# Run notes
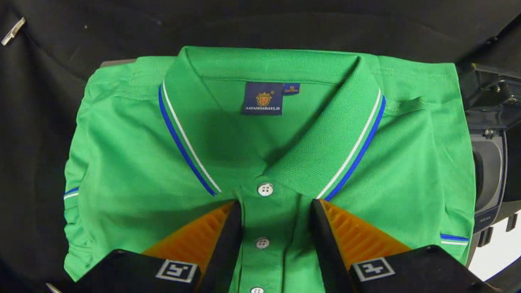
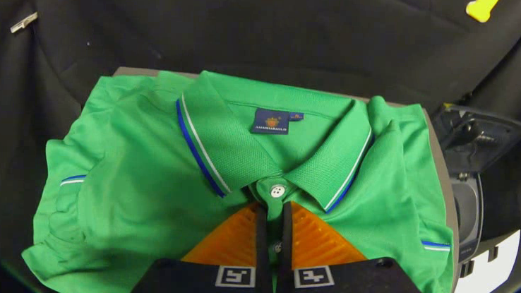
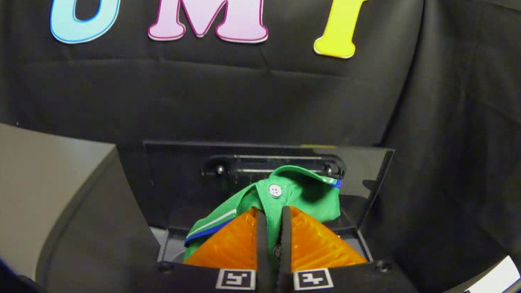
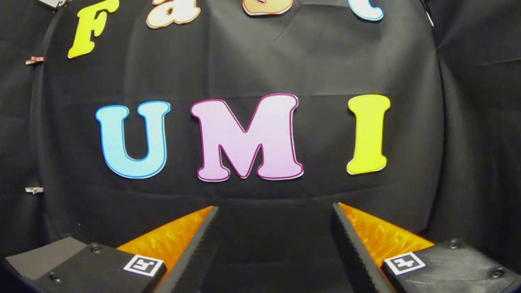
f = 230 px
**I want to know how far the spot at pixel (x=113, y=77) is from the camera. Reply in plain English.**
Somewhere near 712 mm.

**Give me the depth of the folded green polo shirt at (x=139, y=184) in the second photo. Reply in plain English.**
165 mm or so.

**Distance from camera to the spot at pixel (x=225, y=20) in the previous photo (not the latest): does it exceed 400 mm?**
yes

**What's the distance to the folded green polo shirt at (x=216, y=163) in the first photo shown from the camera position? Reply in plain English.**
Estimated at 161 mm.

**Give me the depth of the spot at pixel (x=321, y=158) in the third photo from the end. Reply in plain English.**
Estimated at 170 mm.

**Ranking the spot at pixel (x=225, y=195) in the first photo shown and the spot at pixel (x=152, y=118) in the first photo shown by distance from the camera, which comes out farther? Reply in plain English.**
The more distant is the spot at pixel (x=152, y=118) in the first photo shown.

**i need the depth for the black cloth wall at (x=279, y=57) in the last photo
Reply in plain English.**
About 687 mm from the camera.

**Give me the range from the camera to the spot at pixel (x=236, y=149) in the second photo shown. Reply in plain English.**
Approximately 168 mm.

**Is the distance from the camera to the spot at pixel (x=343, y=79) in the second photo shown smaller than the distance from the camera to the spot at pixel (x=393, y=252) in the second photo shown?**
no

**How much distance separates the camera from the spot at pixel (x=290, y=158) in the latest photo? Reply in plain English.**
About 715 mm from the camera.

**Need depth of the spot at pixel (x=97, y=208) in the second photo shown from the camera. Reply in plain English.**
The depth is 146 mm.

